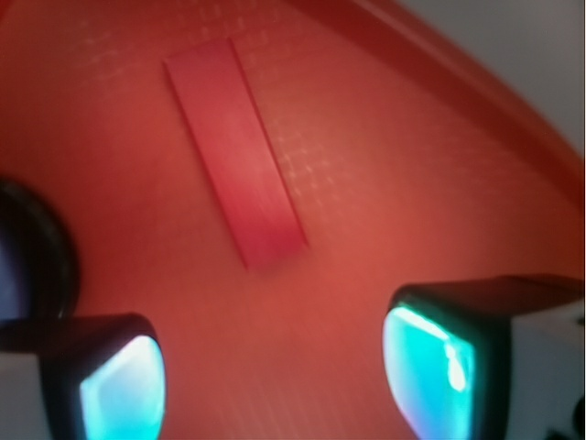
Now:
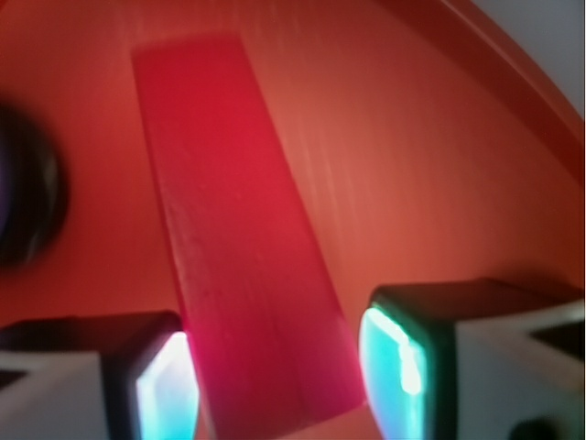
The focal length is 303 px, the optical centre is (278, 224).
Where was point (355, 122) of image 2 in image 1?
[355, 184]
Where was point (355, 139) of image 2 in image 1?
[356, 200]
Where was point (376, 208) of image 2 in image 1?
[378, 260]
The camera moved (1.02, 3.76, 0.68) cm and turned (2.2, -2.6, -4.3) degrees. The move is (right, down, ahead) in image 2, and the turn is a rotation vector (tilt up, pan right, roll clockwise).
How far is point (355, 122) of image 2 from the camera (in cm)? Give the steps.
In image 1: (355, 184)
Lens distortion: small
Without the rotation = (355, 184) rotated by (-2.2, 2.6, 4.3) degrees = (372, 202)
Parallax in y = 202 - 122 = 80 px
Pixels from centre = 202 - 224 = -22 px
Depth = (focal length * move down - pixels from centre * move ahead) / parallax = (303 * 3.76 - (-22) * 0.68) / 80 = (1139.28 - (-14.96)) / 80 = 1154.24 / 80 = 14.4 cm
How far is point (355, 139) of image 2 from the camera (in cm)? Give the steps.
In image 1: (356, 200)
Lens distortion: small
Without the rotation = (356, 200) rotated by (-2.2, 2.6, 4.3) degrees = (372, 218)
Parallax in y = 218 - 139 = 79 px
Pixels from centre = 218 - 224 = -6 px
Depth = (focal length * move down - pixels from centre * move ahead) / parallax = (303 * 3.76 - (-6) * 0.68) / 79 = (1139.28 - (-4.08)) / 79 = 1143.36 / 79 = 14.5 cm
